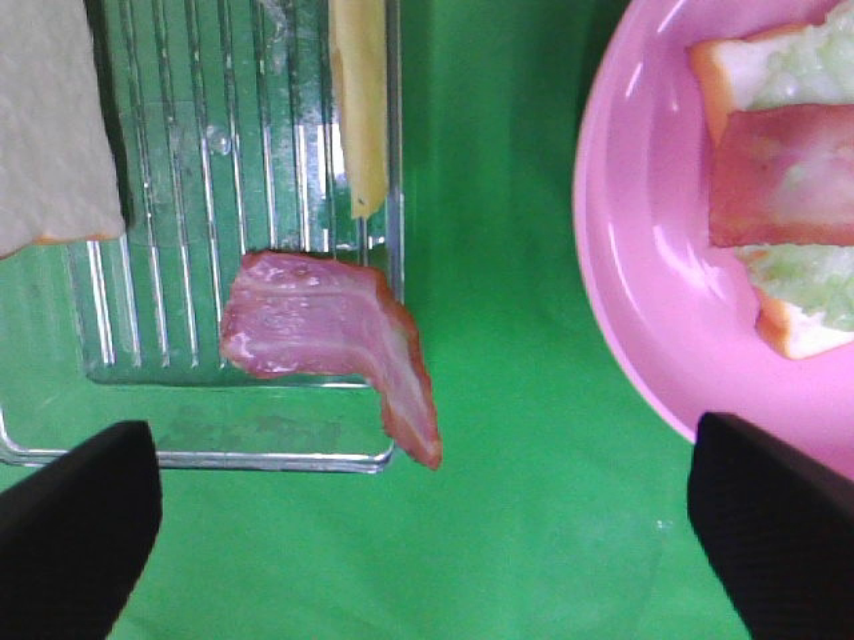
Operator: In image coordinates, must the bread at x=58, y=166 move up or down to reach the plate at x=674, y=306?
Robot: Down
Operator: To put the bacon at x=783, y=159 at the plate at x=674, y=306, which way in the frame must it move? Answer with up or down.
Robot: Down
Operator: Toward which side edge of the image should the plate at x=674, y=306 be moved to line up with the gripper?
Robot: Left
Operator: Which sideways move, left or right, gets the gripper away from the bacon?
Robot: Left
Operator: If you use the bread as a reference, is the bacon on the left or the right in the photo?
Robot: Right
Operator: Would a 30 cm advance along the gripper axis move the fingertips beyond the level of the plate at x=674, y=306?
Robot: Yes
